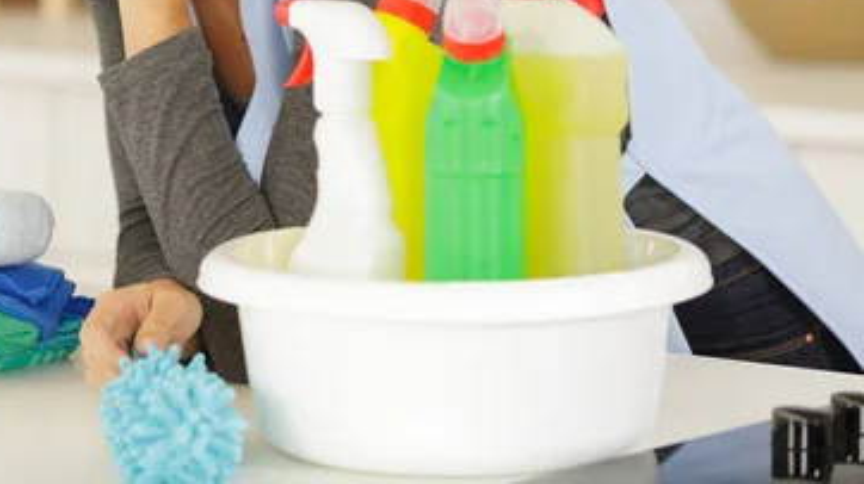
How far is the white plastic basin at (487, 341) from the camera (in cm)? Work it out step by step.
Edges: (197, 284), (710, 287)
Real size ≈ 35.4 cm
Apparent size = √((710 - 197)² + (287 - 284)²) = 513 px
Focal length ≈ 3570 px
Distance = focal length × real size / apparent size = 3570 × 35.4 / 513 = 246.4 cm
